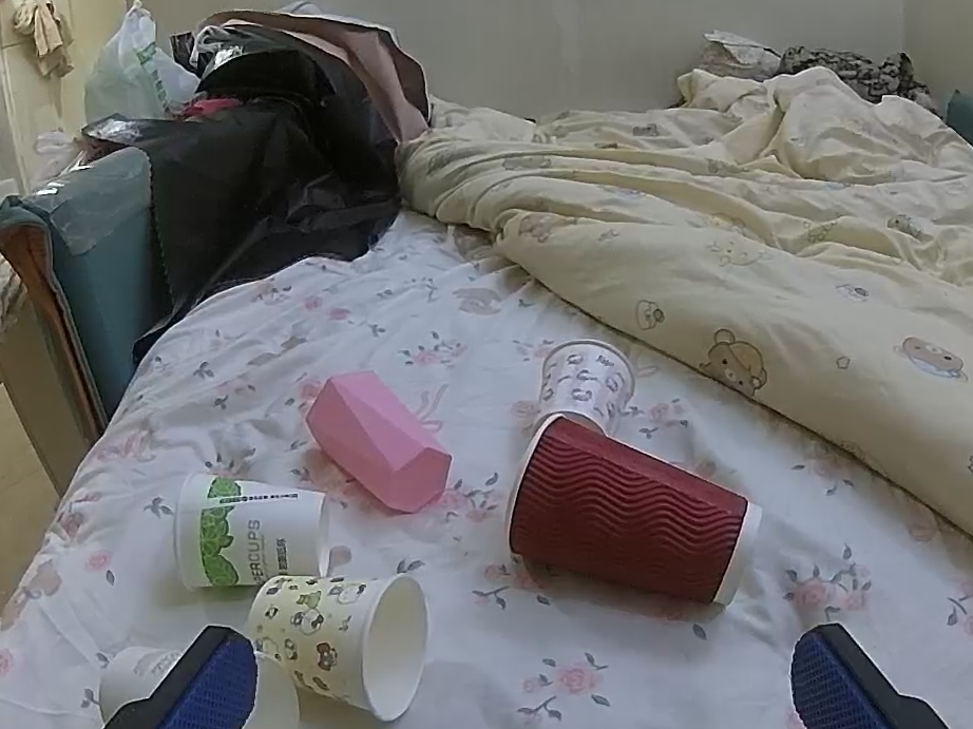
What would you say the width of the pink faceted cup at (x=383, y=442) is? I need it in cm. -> 6.0 cm
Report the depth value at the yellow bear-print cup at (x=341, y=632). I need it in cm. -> 27.2 cm
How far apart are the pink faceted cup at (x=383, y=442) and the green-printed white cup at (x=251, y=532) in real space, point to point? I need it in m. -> 0.110 m
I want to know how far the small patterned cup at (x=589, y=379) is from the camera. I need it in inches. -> 17.8 in
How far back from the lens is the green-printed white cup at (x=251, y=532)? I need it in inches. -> 13.3 in
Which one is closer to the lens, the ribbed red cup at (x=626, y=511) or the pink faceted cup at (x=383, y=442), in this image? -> the ribbed red cup
